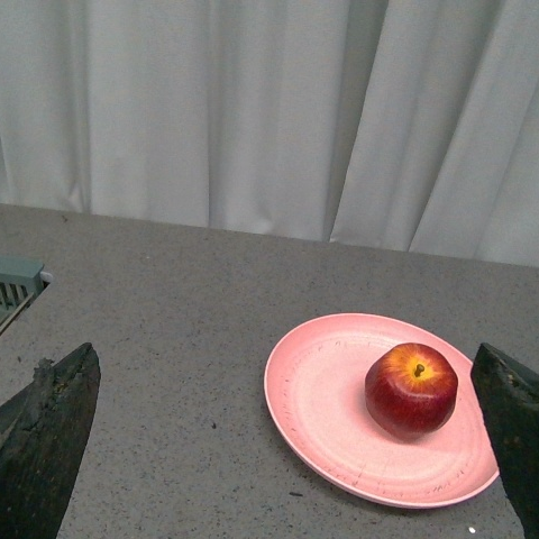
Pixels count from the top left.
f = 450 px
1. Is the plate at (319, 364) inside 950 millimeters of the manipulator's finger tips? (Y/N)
Y
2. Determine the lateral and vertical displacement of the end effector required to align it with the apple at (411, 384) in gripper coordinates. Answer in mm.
You'd move 136 millimeters right and 202 millimeters down.
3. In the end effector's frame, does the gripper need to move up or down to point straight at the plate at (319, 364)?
Shift down.
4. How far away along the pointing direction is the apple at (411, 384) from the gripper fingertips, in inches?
It's 8.0 inches.
